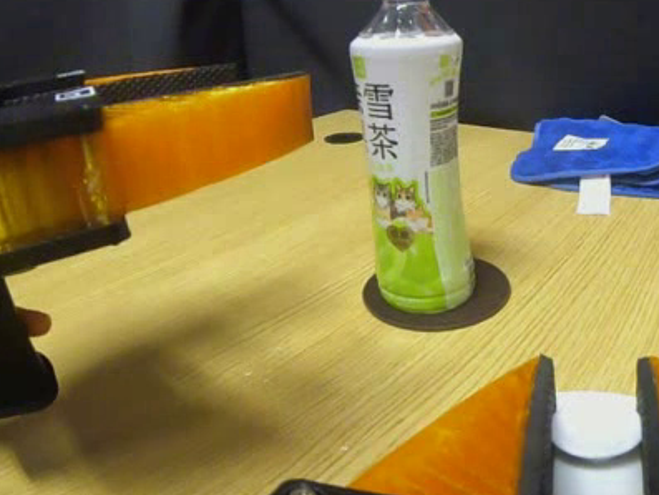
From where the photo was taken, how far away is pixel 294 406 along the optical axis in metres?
0.277

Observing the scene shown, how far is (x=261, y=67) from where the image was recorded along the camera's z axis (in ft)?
3.336

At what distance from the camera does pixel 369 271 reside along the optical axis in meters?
0.396

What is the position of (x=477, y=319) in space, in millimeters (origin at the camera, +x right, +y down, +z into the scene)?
(86, 50, 311)

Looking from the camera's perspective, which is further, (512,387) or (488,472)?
(512,387)

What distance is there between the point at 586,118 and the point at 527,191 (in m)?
0.173

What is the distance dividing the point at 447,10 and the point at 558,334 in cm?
53.3

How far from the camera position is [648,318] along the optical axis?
0.265m

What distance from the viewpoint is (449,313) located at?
1.062ft

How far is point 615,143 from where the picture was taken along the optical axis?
47.4 centimetres

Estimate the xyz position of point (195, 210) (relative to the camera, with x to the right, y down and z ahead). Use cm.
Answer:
(-15.6, -3.8, 58.7)

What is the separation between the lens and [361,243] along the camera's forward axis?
1.445 feet

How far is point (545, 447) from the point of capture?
106mm

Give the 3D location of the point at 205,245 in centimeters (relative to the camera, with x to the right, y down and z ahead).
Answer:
(-12.1, 0.3, 49.6)

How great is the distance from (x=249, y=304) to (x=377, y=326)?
4.08 inches

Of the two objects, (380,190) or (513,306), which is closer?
(380,190)

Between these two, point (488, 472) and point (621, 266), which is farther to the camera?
point (621, 266)

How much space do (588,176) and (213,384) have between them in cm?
38.2

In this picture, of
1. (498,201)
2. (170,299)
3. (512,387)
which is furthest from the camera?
(498,201)

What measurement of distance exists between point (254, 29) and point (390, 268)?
851mm

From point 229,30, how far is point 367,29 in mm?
869

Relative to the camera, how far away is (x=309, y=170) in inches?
25.03

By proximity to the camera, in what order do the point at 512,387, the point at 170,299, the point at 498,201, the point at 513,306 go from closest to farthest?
the point at 512,387 → the point at 513,306 → the point at 170,299 → the point at 498,201
